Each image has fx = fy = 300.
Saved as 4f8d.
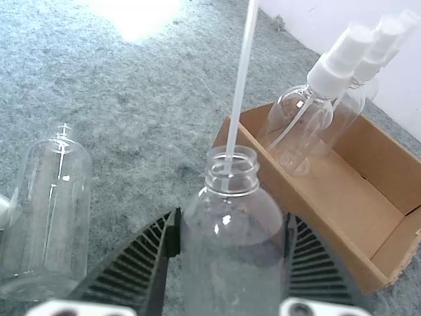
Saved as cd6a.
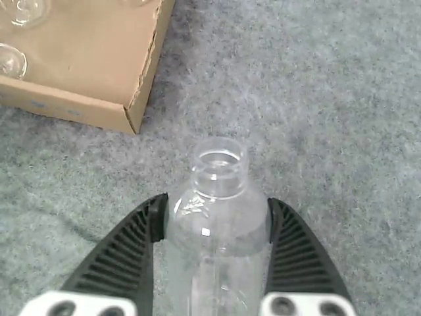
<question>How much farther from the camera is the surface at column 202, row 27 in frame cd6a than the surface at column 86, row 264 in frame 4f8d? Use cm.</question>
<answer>7.1 centimetres</answer>
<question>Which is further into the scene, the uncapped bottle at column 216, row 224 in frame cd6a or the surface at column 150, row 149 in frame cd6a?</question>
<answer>the surface at column 150, row 149 in frame cd6a</answer>
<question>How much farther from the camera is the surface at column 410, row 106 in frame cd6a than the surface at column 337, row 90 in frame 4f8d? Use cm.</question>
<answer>7.2 centimetres</answer>
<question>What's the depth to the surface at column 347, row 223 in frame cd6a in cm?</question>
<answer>approx. 22.4 centimetres</answer>
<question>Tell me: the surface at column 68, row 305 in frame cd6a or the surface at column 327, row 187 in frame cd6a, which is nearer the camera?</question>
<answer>the surface at column 68, row 305 in frame cd6a</answer>
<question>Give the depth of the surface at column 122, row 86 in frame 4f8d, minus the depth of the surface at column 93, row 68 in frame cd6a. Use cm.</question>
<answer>6.9 centimetres</answer>
